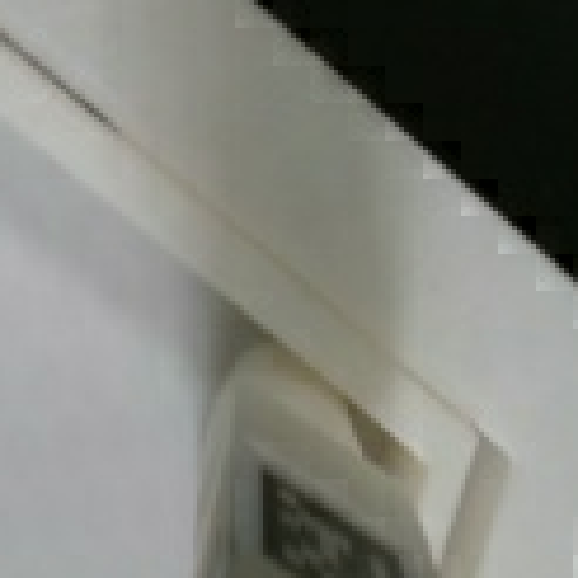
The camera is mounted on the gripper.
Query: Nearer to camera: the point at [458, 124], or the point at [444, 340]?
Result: It looks like the point at [444, 340] is nearer.
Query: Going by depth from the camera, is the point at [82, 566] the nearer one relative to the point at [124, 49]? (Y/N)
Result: N.
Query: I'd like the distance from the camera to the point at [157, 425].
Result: I'd say 151 mm.
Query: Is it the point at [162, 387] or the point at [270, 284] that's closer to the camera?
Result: It looks like the point at [270, 284] is nearer.
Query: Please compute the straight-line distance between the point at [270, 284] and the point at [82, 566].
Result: It's about 58 mm.
